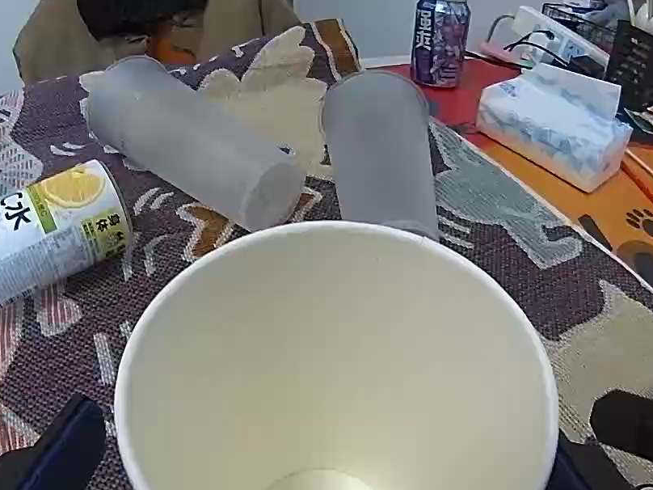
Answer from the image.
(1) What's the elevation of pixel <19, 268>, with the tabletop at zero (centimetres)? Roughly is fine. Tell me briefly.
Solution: Its height is 4 cm.
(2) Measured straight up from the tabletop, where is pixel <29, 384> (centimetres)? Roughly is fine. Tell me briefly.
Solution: Its height is 0 cm.
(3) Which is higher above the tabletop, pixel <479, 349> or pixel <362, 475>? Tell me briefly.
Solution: Pixel <479, 349> is higher.
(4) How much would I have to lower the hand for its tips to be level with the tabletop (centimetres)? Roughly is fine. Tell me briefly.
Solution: The tips are 10 cm up.
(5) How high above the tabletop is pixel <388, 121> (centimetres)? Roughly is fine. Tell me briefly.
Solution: Its height is 6 cm.
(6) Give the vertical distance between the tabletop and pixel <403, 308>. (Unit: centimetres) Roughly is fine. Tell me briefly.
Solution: Its height is 12 cm.
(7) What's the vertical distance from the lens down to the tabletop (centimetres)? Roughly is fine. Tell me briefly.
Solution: It's 21 cm up.
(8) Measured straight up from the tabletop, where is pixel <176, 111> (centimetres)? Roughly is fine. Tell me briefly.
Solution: Its height is 6 cm.
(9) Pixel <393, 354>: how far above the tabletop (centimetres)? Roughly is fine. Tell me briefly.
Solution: It's 11 cm up.
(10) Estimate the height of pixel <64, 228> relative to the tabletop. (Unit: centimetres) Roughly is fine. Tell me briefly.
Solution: It's 5 cm up.
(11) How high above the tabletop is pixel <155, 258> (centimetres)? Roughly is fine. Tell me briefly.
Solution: Its height is 0 cm.
